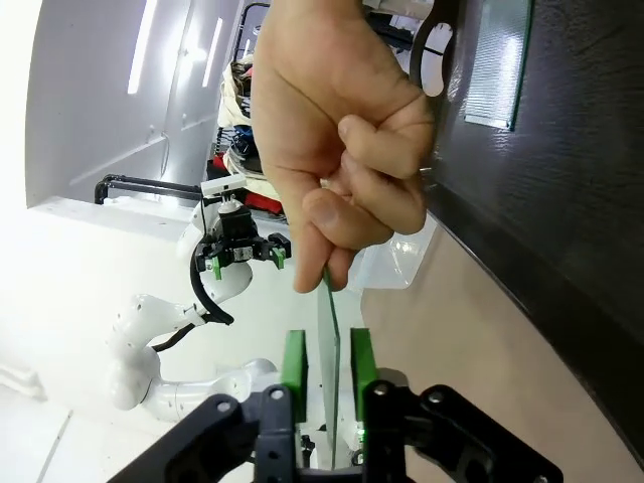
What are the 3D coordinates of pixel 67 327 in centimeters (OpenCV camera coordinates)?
(-167.1, 51.2, 192.2)

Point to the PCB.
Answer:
(328,321)

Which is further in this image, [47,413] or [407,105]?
[47,413]

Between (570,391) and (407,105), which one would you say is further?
(570,391)

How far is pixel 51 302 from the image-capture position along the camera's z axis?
1840 mm

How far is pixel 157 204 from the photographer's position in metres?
2.014

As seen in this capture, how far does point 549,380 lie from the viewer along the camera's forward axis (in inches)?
9.92

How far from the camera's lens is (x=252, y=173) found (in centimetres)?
172.0

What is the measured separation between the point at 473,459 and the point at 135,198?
2292mm

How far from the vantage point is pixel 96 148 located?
2.234 m

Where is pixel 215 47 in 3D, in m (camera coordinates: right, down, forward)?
(-1.460, -2.731, 4.252)

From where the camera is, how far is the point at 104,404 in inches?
88.28

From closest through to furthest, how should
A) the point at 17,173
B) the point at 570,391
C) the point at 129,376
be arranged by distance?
the point at 570,391
the point at 129,376
the point at 17,173

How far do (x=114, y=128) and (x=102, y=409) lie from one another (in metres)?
2.205

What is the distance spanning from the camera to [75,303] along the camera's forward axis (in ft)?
6.063

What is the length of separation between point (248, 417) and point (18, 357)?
123.96 inches

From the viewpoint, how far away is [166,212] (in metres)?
1.962

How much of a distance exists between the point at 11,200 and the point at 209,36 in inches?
132.39
